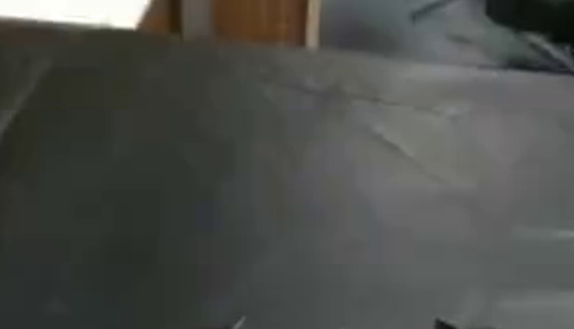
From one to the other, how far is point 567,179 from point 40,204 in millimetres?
247

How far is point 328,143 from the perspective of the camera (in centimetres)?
32.3

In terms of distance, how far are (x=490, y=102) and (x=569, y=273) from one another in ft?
0.417

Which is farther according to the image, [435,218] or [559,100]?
[559,100]

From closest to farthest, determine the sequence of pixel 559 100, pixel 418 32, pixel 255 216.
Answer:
pixel 255 216
pixel 559 100
pixel 418 32

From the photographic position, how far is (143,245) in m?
0.262

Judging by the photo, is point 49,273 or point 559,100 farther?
point 559,100

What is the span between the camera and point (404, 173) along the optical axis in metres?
0.309

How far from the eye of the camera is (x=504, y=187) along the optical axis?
30.7cm

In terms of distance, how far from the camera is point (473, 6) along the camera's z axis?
2.476 metres

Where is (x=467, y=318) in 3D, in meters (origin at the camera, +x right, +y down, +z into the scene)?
(0.070, 0.059, 0.244)

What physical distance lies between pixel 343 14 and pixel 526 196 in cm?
215.1

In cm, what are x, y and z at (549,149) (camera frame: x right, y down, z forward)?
(13.8, -0.8, 33.3)

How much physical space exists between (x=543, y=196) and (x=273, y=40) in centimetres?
69.5

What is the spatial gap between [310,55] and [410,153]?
0.332 feet

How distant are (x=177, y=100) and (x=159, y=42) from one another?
64 millimetres

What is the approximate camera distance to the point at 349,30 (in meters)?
2.281

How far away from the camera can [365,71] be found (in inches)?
14.93

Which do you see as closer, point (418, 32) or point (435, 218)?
point (435, 218)

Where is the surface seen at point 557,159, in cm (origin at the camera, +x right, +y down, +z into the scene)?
(14.0, -0.3, 32.8)

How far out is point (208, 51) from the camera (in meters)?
0.384

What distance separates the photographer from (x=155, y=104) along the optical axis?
13.36 inches

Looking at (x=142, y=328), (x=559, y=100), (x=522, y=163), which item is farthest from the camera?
(x=559, y=100)
